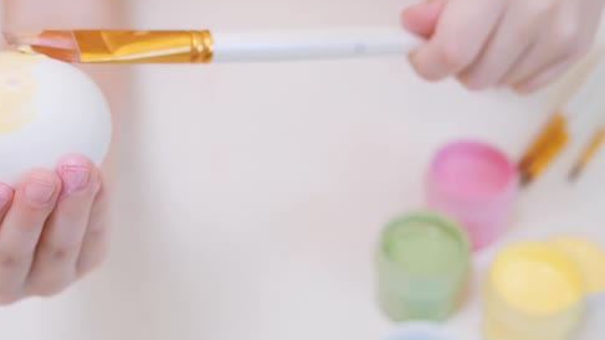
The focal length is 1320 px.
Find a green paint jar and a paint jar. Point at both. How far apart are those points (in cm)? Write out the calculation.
Green paint jar: at (421, 267), depth ≈ 47.4 cm
Paint jar: at (532, 302), depth ≈ 45.4 cm
Gap across the image ≈ 3.7 cm
Depth gap = 47.4 - 45.4 = 2.0 cm
Straight-line distance = √(gap across the image² + depth gap²) = √(3.7² + 2.0²) = 4.2 cm
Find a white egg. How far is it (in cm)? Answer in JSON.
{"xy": [13, 117], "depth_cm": 37.8}
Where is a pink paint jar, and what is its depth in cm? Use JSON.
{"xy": [473, 189], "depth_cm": 51.0}
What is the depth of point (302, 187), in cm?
51.6
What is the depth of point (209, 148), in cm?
53.0
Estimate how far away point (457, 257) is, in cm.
47.2
